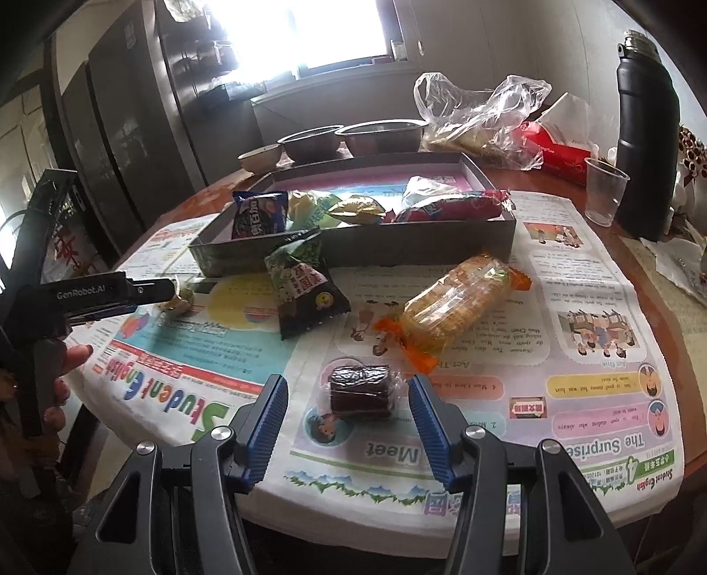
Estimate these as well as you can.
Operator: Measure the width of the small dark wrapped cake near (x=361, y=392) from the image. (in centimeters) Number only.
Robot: 2.9
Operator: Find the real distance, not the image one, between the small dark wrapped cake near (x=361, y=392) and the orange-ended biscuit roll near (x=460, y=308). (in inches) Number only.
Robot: 2.8
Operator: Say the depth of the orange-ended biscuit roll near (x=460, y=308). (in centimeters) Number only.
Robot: 14.3
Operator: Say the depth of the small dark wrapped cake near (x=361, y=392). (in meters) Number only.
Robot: 0.118
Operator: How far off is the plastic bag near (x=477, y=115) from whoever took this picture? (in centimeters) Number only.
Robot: 28.7
